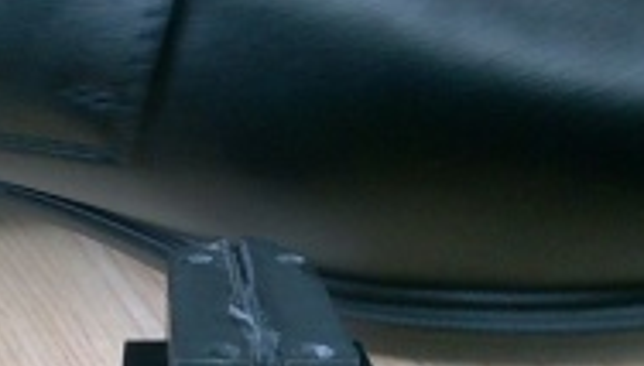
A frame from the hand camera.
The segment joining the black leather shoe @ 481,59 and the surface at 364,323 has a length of 0.04 m.
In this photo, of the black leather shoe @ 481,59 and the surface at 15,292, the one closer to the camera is the black leather shoe @ 481,59.
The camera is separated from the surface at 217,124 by 0.12 m.
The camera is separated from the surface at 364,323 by 0.12 m.
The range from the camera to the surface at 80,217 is 0.14 m.
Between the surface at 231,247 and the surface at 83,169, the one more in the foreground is the surface at 231,247.
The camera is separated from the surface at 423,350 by 0.12 m.
